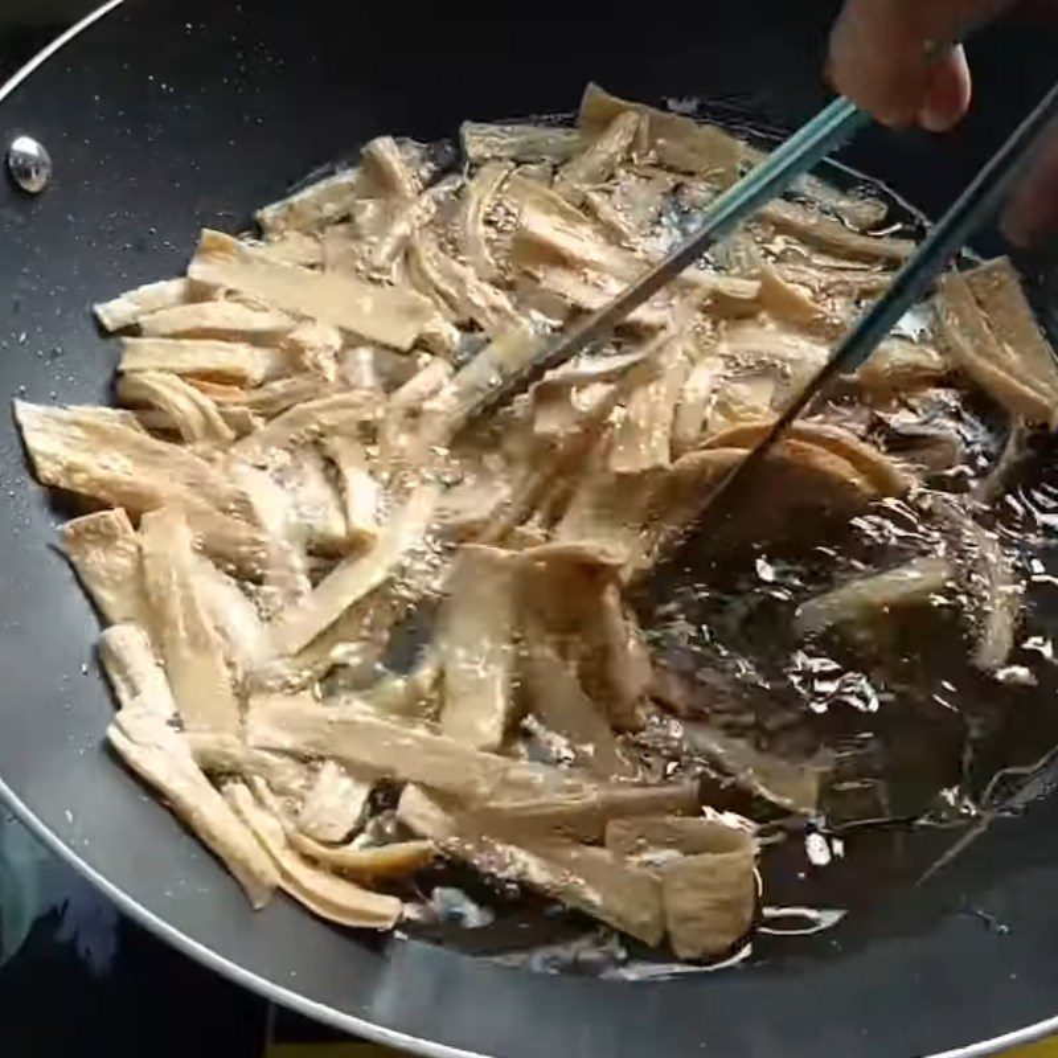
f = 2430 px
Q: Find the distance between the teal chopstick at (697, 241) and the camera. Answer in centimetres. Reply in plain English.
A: The teal chopstick at (697, 241) lies at roughly 67.1 centimetres from the camera.
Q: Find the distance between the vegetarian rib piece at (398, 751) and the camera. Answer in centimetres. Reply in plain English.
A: The vegetarian rib piece at (398, 751) lies at roughly 61.1 centimetres from the camera.
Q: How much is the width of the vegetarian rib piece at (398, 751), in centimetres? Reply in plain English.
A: A gripper closing on the vegetarian rib piece at (398, 751) needs an opening of about 1.4 centimetres.
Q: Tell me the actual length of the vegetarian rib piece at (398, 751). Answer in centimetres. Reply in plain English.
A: Judging from the image, the vegetarian rib piece at (398, 751) is about 8.7 centimetres long.
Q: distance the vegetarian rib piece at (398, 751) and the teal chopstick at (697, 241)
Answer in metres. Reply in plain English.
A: The vector from the vegetarian rib piece at (398, 751) to the teal chopstick at (697, 241) has a length of 0.168 metres.
